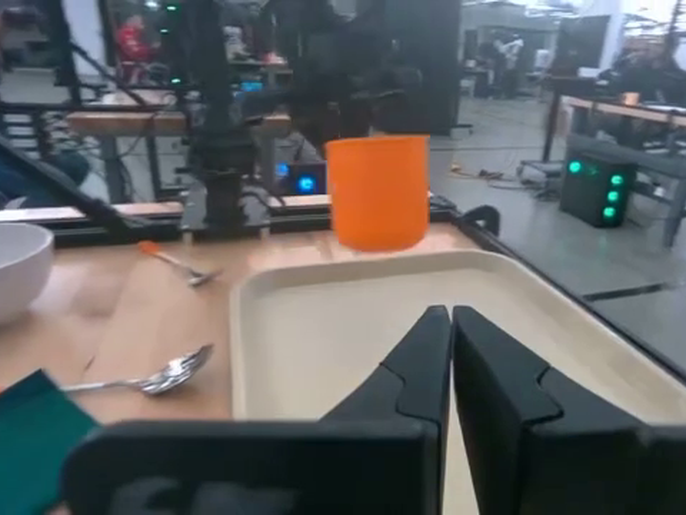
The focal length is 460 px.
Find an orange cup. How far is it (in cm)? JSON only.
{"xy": [376, 165], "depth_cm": 35.8}
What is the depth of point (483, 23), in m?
4.906
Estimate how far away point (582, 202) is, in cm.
364.2
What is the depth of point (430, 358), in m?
0.077
